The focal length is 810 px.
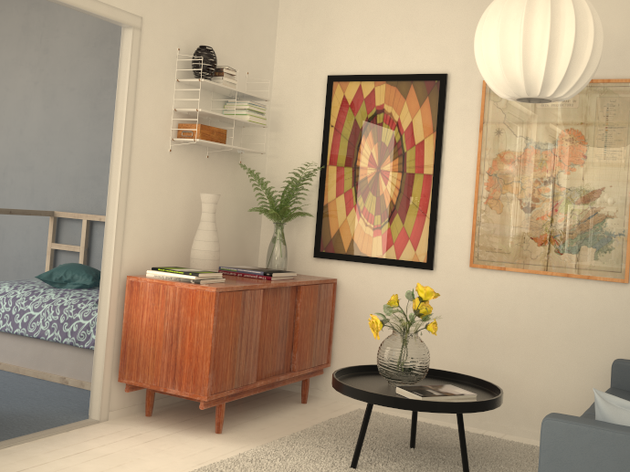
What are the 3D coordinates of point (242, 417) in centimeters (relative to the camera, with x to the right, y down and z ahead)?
(-39, 96, 436)

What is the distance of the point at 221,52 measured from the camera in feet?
15.3

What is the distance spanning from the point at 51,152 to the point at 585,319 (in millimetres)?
4029

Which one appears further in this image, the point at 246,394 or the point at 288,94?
the point at 288,94

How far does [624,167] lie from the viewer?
164 inches

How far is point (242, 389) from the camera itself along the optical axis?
409cm

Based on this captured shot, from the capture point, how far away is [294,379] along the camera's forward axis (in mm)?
4624

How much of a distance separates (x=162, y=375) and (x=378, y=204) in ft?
5.40

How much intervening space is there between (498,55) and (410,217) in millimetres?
1554

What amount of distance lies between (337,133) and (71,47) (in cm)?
239

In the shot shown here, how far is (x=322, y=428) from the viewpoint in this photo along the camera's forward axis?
166 inches

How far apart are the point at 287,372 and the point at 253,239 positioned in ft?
3.21

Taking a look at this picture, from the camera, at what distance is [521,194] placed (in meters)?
4.41

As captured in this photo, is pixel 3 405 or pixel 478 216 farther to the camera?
pixel 478 216

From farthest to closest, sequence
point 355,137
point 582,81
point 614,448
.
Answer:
1. point 355,137
2. point 582,81
3. point 614,448

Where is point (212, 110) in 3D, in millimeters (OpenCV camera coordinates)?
(-594, -728, 4644)

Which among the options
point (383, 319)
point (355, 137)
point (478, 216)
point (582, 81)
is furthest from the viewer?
point (355, 137)

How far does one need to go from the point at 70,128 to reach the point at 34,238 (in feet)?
2.94

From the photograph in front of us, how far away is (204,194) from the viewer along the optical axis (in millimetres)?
4321

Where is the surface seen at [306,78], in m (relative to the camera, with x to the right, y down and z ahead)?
(-0.06, -1.00, 5.08)

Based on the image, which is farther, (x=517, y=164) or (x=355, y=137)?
(x=355, y=137)

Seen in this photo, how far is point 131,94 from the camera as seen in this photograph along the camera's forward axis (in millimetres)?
4019

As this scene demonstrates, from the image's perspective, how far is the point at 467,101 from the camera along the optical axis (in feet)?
15.0
